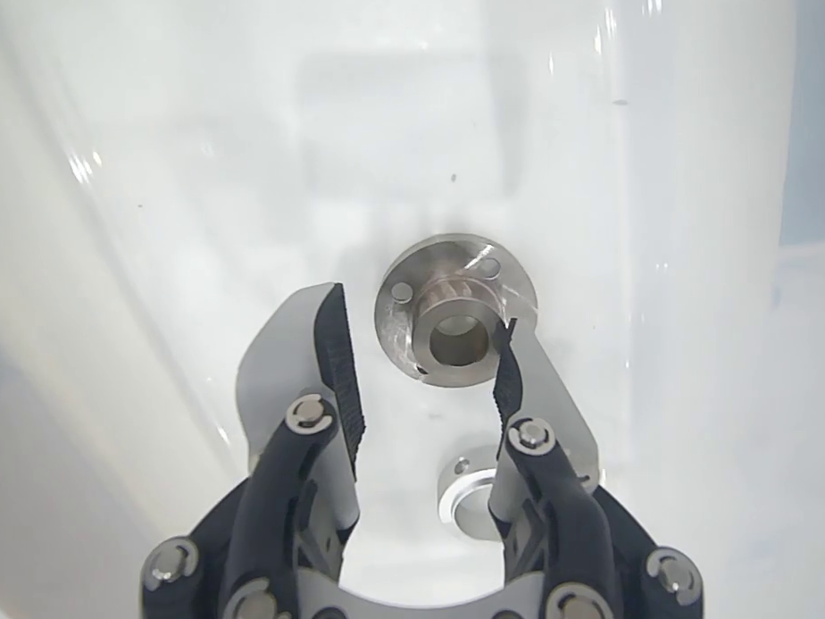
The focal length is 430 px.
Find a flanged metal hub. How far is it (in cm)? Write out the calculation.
Location: (446, 295)
Edge pixels: (402, 369), (502, 247)
Size in the image = √((502 − 402)² + (369 − 247)²) = 158 px
Physical size ≈ 5.3 cm
Depth = focal length × physical size / size in the image = 430 × 5.3 / 158 = 14.4 cm
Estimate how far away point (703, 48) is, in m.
0.117
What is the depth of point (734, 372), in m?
0.163
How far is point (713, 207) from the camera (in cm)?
13.6
